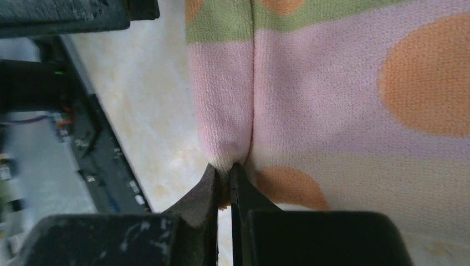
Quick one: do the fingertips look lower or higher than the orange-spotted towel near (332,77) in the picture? lower
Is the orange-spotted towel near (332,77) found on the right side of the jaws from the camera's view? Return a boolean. true
